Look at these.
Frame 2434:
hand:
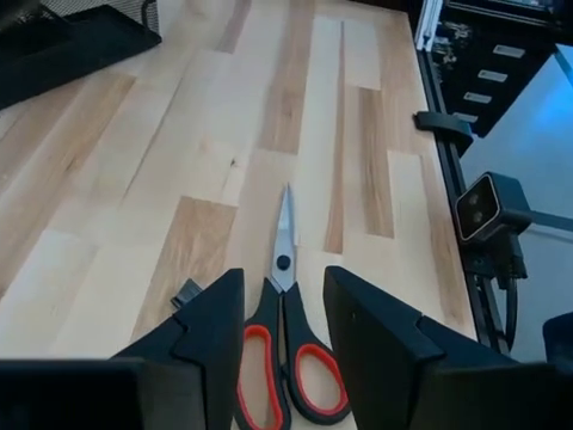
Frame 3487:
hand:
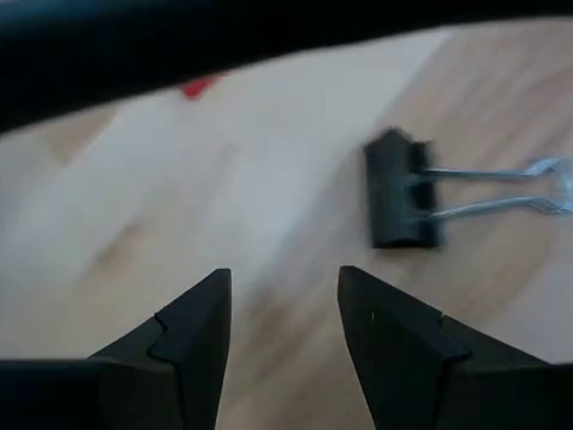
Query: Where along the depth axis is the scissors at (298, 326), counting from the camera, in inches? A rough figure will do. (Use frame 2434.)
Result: Close to 10 inches.
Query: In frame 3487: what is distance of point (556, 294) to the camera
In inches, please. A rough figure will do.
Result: 4 inches from the camera.
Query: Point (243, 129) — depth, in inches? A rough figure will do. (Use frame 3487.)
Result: Estimated at 6 inches.
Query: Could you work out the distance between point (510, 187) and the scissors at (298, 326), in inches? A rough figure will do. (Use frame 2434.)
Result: My estimate is 8 inches.
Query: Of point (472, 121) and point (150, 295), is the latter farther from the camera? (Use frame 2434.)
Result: Nope
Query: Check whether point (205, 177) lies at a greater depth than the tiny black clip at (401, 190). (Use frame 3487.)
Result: Yep
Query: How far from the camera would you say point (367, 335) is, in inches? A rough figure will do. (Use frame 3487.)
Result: Depth: 3 inches.
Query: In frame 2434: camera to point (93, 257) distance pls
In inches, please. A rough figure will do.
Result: Maybe 10 inches.
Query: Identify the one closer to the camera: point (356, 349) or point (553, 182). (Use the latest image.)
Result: Point (356, 349), it seems.
